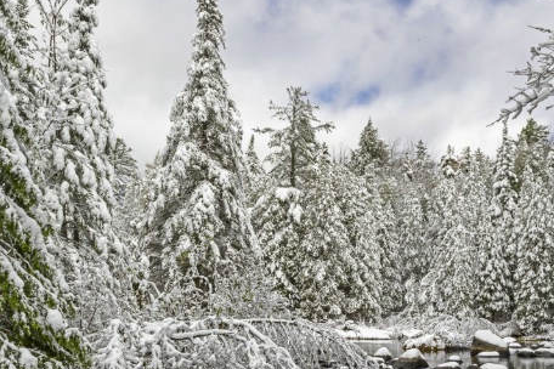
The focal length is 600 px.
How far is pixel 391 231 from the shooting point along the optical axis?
5097 cm

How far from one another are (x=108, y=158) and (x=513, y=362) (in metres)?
17.6

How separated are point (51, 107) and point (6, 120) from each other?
8886mm

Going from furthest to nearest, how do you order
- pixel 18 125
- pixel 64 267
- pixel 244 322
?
pixel 64 267 > pixel 244 322 > pixel 18 125

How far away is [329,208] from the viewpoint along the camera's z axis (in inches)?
1422

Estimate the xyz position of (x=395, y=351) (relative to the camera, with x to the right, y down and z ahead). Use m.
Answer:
(6.29, 8.88, 30.78)

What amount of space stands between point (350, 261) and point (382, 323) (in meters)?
7.05

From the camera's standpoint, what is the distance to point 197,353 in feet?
43.3

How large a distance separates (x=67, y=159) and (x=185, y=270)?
6.57m

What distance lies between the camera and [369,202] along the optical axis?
155ft

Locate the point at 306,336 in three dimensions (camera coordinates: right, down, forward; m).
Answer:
(0.72, 3.52, 13.72)

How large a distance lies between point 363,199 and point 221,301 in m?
29.4

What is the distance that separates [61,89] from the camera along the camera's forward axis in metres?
18.2

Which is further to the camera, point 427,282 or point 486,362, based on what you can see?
point 427,282

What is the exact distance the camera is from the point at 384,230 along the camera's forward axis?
4989 centimetres

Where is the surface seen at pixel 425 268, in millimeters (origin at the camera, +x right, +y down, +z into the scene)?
(12729, 7189, 49683)

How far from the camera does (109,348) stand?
12.2m

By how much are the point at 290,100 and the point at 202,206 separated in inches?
498

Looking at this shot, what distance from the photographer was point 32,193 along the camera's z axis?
9.54m

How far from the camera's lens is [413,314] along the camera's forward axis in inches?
1662

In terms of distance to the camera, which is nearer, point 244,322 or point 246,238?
point 244,322

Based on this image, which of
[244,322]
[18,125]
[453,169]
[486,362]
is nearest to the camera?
[18,125]

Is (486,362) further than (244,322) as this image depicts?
Yes
